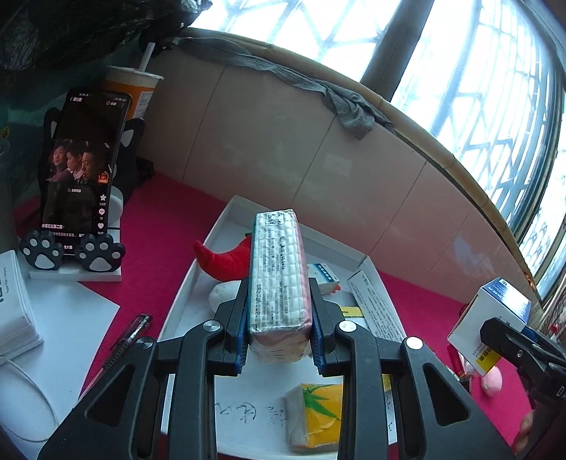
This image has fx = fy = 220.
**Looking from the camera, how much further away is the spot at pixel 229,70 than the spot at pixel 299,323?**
About 20.7 centimetres further away.

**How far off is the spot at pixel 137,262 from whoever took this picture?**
Approximately 19.3 centimetres.

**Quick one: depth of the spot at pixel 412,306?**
About 39.2 centimetres from the camera.

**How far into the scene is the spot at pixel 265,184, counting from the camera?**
The spot at pixel 265,184 sits about 38.0 centimetres away.

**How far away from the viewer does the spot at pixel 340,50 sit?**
43.9 centimetres, roughly.

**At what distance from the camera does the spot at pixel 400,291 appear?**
Depth: 42.6 centimetres.

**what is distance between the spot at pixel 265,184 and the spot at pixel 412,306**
It comes to 38.3 centimetres.

